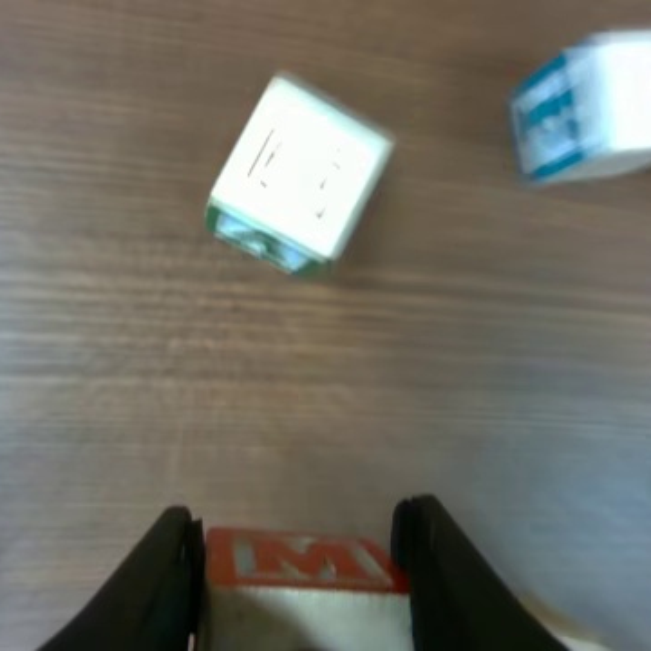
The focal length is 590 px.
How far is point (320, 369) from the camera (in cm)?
16.3
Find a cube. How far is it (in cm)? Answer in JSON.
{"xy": [308, 156], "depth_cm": 13.5}
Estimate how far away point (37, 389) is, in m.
0.149
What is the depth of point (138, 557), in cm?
7.3
